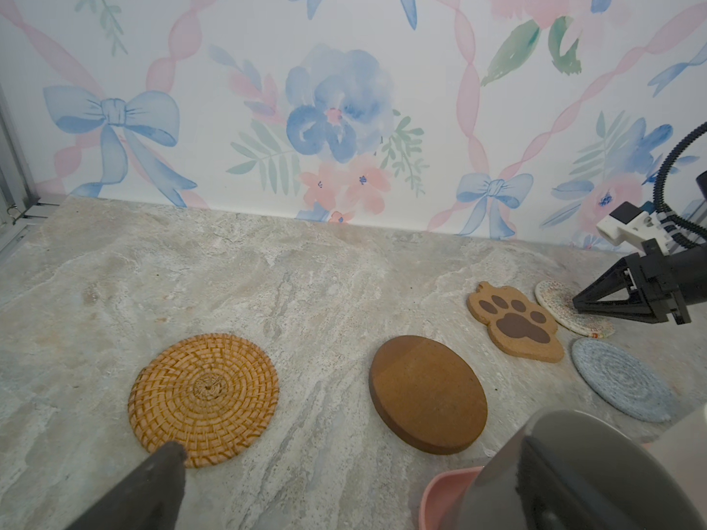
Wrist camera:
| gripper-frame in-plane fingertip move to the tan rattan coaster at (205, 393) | 10.7 centimetres to the left and 10.6 centimetres down |
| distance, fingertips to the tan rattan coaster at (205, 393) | 19.8 centimetres |
